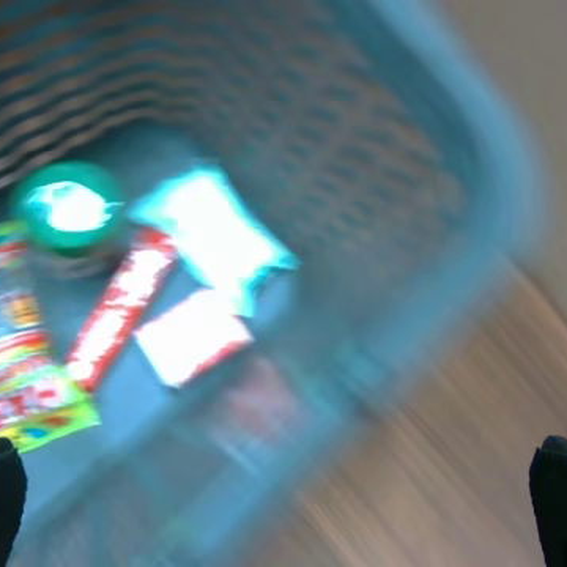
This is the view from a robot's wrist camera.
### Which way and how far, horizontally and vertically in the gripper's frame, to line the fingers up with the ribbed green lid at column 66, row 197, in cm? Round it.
14 centimeters left and 3 centimeters down

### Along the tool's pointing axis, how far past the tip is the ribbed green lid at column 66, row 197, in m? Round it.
0.27 meters

